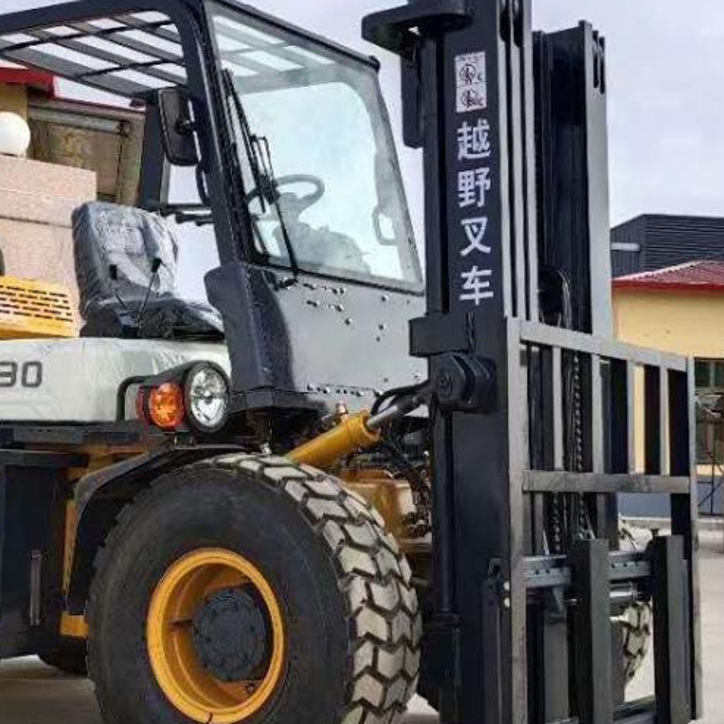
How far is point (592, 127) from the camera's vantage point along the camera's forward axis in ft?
18.5

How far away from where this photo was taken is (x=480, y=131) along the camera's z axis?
16.9 feet

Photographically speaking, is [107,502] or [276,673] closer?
[276,673]

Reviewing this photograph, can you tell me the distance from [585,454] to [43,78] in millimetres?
10441

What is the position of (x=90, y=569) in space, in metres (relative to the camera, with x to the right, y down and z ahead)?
(-0.96, 0.73, 5.56)

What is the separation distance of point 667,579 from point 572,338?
85 centimetres

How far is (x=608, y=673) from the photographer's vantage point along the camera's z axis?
4.81 meters

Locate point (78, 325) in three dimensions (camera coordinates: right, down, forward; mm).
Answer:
(-1187, -154, 6623)

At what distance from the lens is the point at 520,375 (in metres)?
4.83

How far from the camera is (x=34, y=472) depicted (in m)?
5.93

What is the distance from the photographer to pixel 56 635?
236 inches

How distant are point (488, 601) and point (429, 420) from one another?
2.41ft

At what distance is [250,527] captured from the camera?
15.5ft

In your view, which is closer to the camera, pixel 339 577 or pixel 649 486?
pixel 339 577

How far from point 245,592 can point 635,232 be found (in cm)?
4609

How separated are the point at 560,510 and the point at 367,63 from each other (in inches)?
85.8

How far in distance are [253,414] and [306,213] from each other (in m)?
0.78

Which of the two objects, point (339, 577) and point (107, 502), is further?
point (107, 502)

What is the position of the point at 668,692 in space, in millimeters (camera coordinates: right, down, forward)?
(1003, 1081, 5202)

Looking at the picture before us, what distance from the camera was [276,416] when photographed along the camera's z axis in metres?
5.44

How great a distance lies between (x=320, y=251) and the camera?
18.6ft
